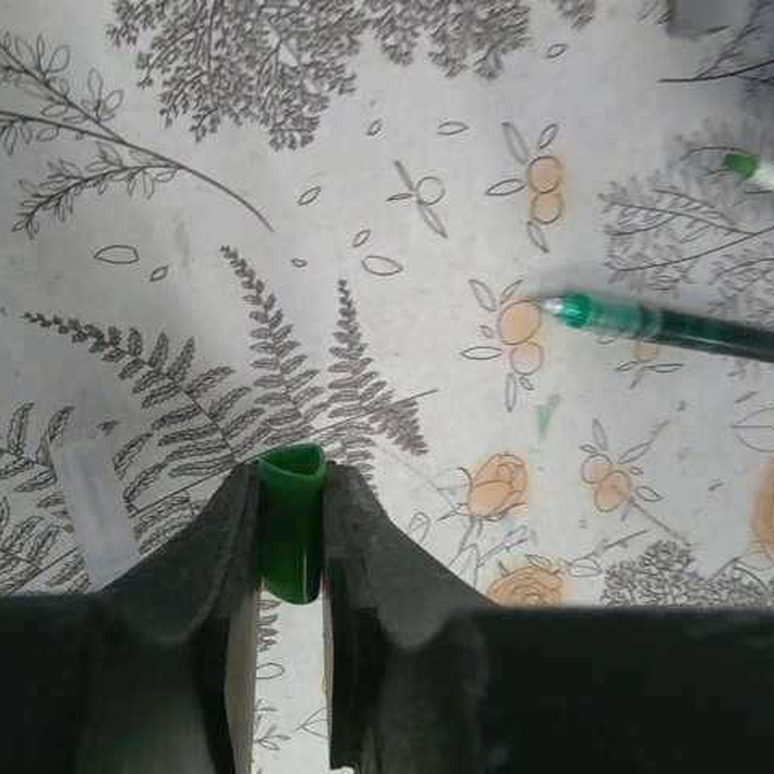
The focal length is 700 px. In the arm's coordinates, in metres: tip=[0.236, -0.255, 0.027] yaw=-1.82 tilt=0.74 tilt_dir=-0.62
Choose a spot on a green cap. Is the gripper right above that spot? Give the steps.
Green cap: at (291, 468)
Where the gripper would land: (279, 459)
Gap right in the picture ≈ -0.006 m
Gap up in the picture ≈ 0.008 m
Picture right, in the arm's axes = (cos(yaw), sin(yaw)) = (cos(-1.82), sin(-1.82)) = (-0.247, -0.969)
Picture up, in the arm's axes = (-sin(yaw), cos(yaw)) = (0.969, -0.247)
Move = gap right · picture right + gap up · picture up = -0.006 · (-0.247, -0.969) + 0.008 · (0.969, -0.247) = (0.009, 0.004) m
Goal = tip + move = (0.236, -0.255) + (0.009, 0.004) = (0.245, -0.251) m
Distance to move = √(0.009² + 0.004²) = 0.010 m
Lined up (within 0.02 m)? 0.010 < 0.02, so yes
